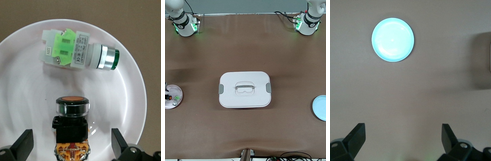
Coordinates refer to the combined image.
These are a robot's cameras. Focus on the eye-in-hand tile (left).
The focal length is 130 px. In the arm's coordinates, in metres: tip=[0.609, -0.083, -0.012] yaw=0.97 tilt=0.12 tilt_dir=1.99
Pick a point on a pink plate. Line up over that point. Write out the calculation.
Pink plate: pixel (8, 103)
Where the gripper would land: (72, 130)
Error right in the image ≈ -0.073 m
Error up in the image ≈ 0.037 m
Image right, in the arm's axes = (cos(yaw), sin(yaw)) = (cos(0.97), sin(0.97)) = (0.565, 0.825)
Image up, in the arm's axes = (-sin(yaw), cos(yaw)) = (-0.825, 0.565)
Move = error right × image right + error up × image up = -0.073 × (0.565, 0.825) + 0.037 × (-0.825, 0.565) = (-0.072, -0.039) m
Target = tip + move = (0.609, -0.083) + (-0.072, -0.039) = (0.537, -0.122) m
Length of the move = √((-0.072)² + (-0.039)²) = 0.082 m
Lined up before moving (within 0.02 m)? 0.082 ≥ 0.02, so no
